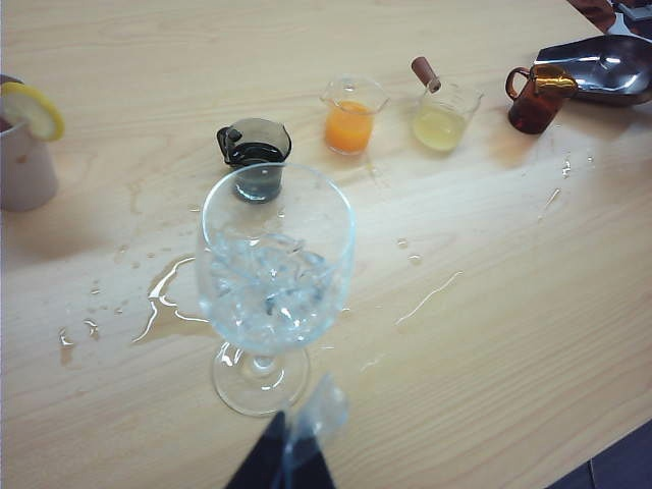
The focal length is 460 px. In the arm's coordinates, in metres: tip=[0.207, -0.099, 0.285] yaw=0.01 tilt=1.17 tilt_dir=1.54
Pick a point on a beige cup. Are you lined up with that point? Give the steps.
Beige cup: pixel (28, 182)
Where the gripper would land if lowered vertically: below the picture
Gap right in the picture ≈ -0.226 m
Gap up in the picture ≈ 0.238 m
Picture right, in the arm's axes = (cos(yaw), sin(yaw)) = (cos(0.01), sin(0.01)) = (1.000, 0.010)
Picture up, in the arm's axes = (-sin(yaw), cos(yaw)) = (-0.010, 1.000)
Move = gap right × picture right + gap up × picture up = -0.226 × (1.000, 0.010) + 0.238 × (-0.010, 1.000) = (-0.228, 0.236) m
Target = tip + move = (0.207, -0.099) + (-0.228, 0.236) = (-0.021, 0.137) m
Length of the move = √((-0.228)² + 0.236²) = 0.328 m
Lined up (within 0.02 m)? 0.328 ≥ 0.02, so no
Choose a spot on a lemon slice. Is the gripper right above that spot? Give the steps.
Lemon slice: pixel (23, 102)
Where the gripper would land if lowered vertically: below the picture
Gap right in the picture ≈ -0.202 m
Gap up in the picture ≈ 0.245 m
Picture right, in the arm's axes = (cos(yaw), sin(yaw)) = (cos(0.01), sin(0.01)) = (1.000, 0.010)
Picture up, in the arm's axes = (-sin(yaw), cos(yaw)) = (-0.010, 1.000)
Move = gap right × picture right + gap up × picture up = -0.202 × (1.000, 0.010) + 0.245 × (-0.010, 1.000) = (-0.204, 0.243) m
Target = tip + move = (0.207, -0.099) + (-0.204, 0.243) = (0.003, 0.144) m
Length of the move = √((-0.204)² + 0.243²) = 0.317 m
Lined up (within 0.02 m)? 0.317 ≥ 0.02, so no
